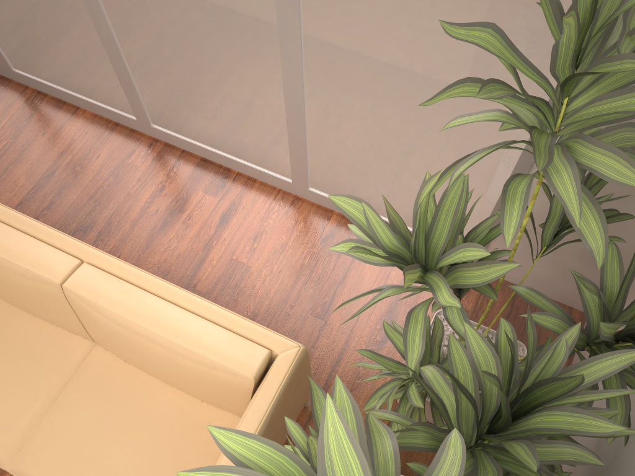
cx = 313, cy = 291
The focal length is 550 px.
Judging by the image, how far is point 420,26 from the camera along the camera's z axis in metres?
1.80

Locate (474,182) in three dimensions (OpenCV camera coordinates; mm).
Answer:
(681, -461, 2322)

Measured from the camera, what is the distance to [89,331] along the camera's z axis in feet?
7.25

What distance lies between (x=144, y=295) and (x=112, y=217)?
4.25 ft

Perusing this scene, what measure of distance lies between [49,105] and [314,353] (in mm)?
2314

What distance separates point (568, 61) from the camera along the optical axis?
3.66 ft

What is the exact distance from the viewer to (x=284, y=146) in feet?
8.98

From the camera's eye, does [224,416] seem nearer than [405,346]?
No

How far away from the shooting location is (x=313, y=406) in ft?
3.07

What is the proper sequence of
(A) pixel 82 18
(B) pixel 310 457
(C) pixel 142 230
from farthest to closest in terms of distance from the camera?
1. (C) pixel 142 230
2. (A) pixel 82 18
3. (B) pixel 310 457

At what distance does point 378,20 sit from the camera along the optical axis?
185 cm

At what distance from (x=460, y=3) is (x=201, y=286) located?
71.2 inches

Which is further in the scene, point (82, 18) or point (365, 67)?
point (82, 18)

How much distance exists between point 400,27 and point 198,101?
4.14 feet

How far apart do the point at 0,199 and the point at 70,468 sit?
1.80 m

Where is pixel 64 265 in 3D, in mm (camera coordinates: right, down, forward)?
(-915, -94, 2013)

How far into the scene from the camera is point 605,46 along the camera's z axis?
3.96ft

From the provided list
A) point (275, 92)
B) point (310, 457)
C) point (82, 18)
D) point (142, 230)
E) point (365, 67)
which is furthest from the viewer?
point (142, 230)

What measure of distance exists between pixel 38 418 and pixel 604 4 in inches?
90.6

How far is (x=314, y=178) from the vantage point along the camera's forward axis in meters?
2.87

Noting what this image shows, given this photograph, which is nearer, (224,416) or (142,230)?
(224,416)

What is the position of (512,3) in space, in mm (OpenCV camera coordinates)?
(580, -838, 1593)

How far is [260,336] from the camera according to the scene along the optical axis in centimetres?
191
